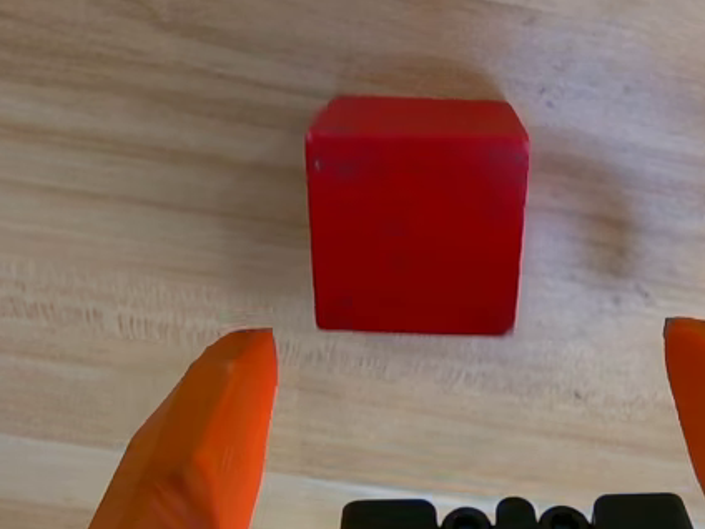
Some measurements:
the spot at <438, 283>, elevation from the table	40 mm.
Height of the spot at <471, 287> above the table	40 mm.
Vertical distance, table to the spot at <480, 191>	40 mm.
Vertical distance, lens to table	156 mm.
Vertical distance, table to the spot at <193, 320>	0 mm.
